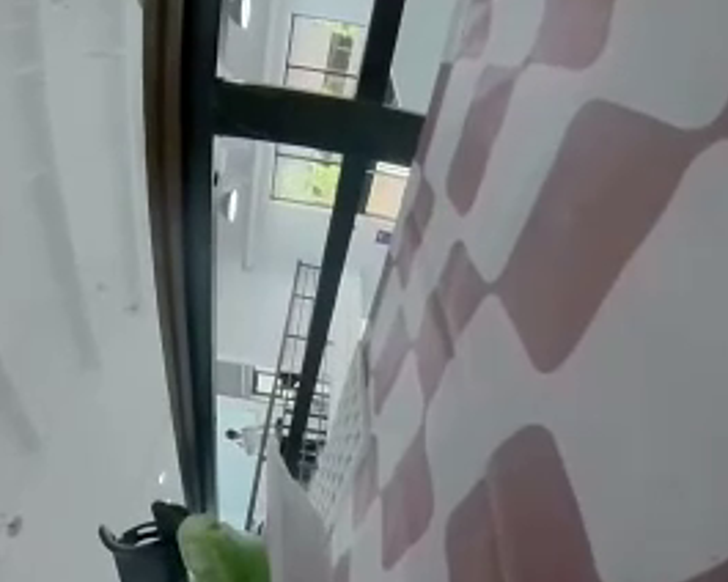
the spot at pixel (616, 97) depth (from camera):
5 in.
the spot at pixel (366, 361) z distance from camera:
18 in.
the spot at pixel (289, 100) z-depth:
19 in.
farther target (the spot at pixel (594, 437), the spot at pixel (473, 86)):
The spot at pixel (473, 86).
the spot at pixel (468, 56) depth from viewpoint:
12 in.
